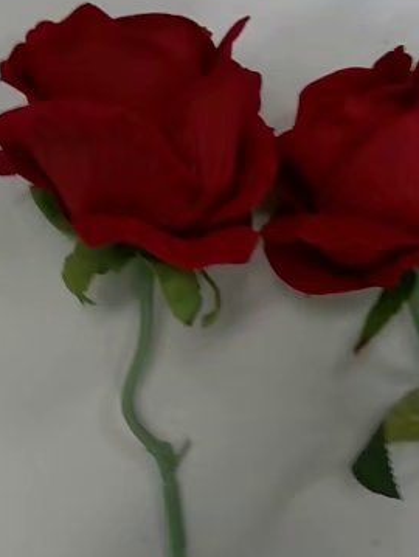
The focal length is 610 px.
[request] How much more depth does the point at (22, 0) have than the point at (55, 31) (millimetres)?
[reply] 44
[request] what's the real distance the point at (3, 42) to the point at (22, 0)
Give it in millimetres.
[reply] 15
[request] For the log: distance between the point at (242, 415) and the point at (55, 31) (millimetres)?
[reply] 144
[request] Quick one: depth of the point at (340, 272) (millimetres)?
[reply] 208
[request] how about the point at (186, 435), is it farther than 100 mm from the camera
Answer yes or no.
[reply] Yes
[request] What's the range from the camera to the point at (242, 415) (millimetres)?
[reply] 229
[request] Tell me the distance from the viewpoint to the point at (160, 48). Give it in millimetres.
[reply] 164
